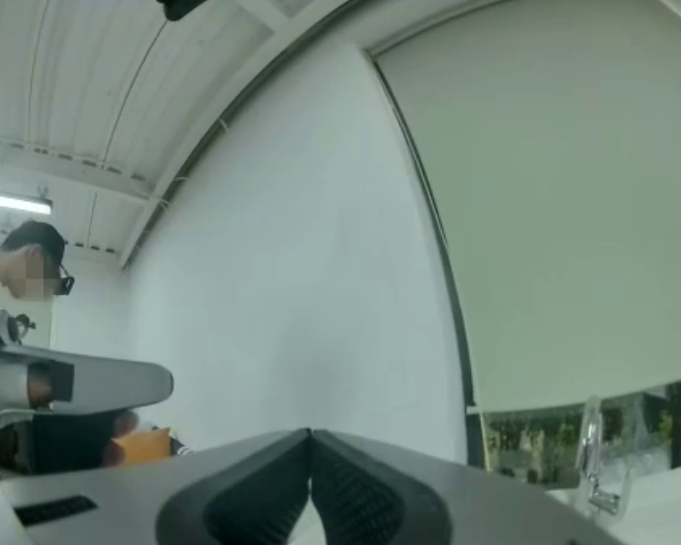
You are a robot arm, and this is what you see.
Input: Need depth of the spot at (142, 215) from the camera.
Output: Approximately 199.5 cm
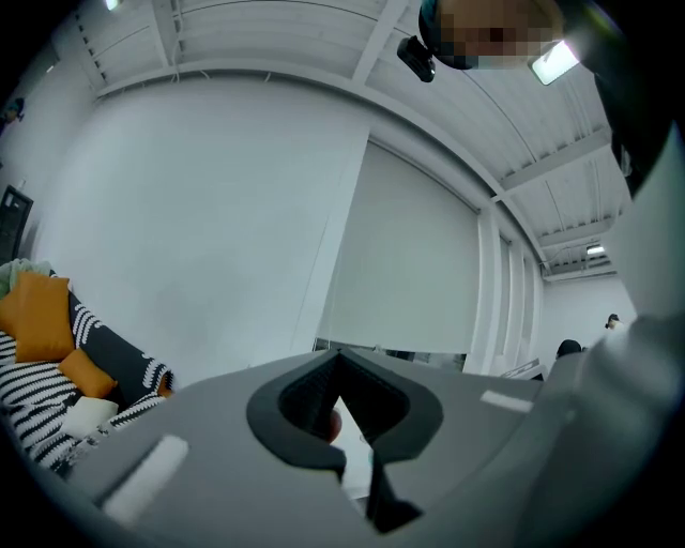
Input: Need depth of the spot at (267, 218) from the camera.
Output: Approximately 67.2 cm
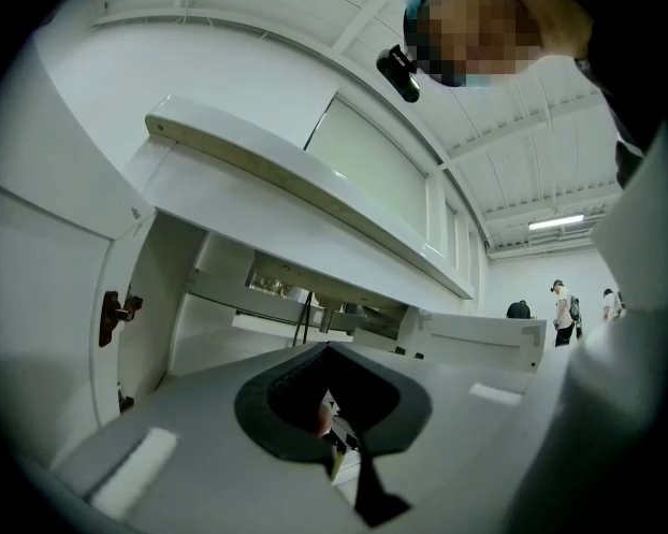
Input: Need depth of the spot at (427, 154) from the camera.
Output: Approximately 169.7 cm
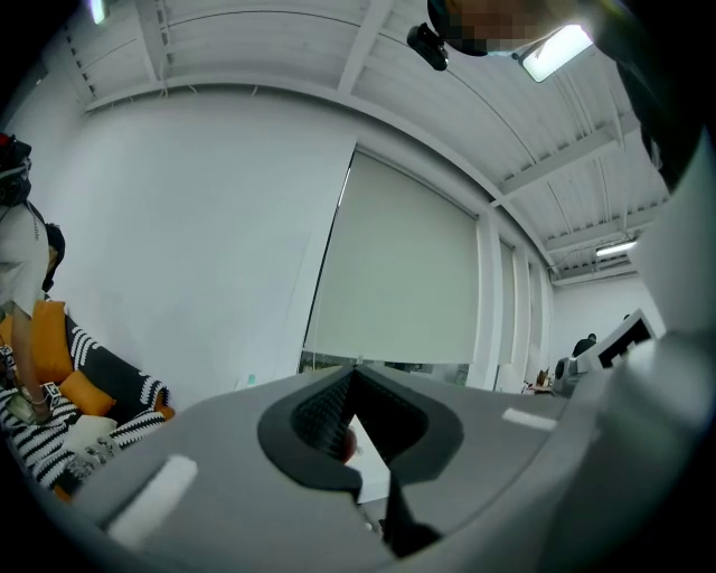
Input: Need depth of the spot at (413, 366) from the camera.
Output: Approximately 111.0 cm
